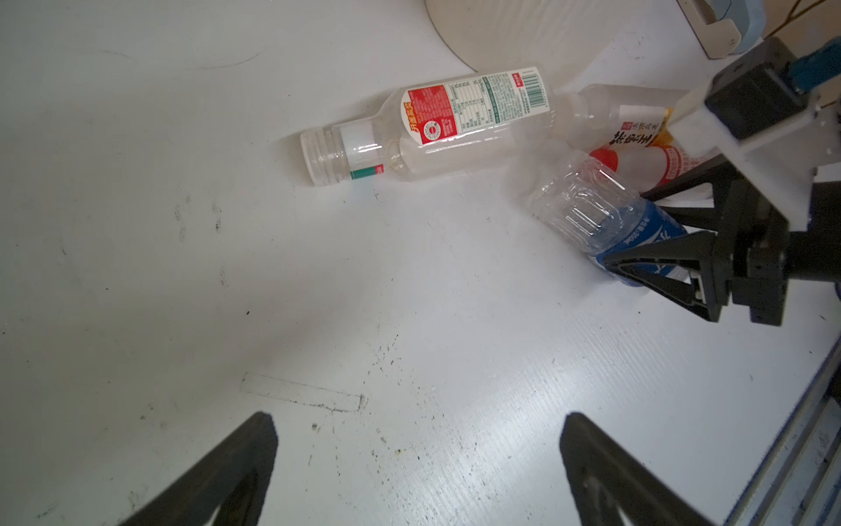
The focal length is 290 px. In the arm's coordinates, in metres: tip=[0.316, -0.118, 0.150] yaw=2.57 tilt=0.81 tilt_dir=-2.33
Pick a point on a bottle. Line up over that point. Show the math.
Bottle: at (617, 212)
Spot straight below the gripper: (382, 395)
Error right in the image ≈ 0.198 m
Error up in the image ≈ 0.138 m
Image right, in the arm's axes = (cos(yaw), sin(yaw)) = (cos(2.57), sin(2.57)) = (-0.841, 0.541)
Image up, in the arm's axes = (-sin(yaw), cos(yaw)) = (-0.541, -0.841)
Move = error right × image right + error up × image up = 0.198 × (-0.841, 0.541) + 0.138 × (-0.541, -0.841) = (-0.241, -0.009) m
Goal = tip + move = (0.316, -0.118) + (-0.241, -0.009) = (0.075, -0.127) m
Distance to move = √((-0.241)² + (-0.009)²) = 0.241 m
Already lined up (within 0.02 m)? 0.241 ≥ 0.02, so no
